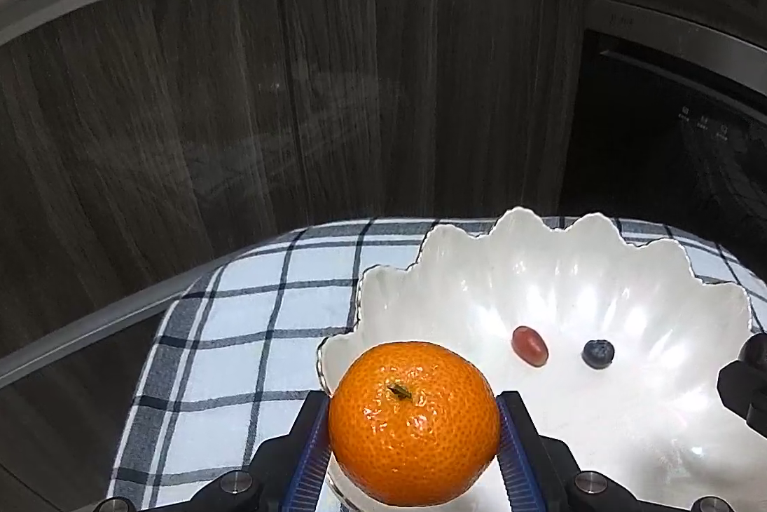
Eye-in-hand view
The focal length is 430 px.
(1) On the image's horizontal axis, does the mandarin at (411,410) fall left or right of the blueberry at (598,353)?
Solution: left
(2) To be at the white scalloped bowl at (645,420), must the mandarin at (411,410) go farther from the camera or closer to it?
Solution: farther
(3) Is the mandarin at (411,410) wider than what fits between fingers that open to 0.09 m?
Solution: No
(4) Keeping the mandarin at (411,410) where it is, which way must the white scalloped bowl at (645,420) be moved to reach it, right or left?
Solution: left
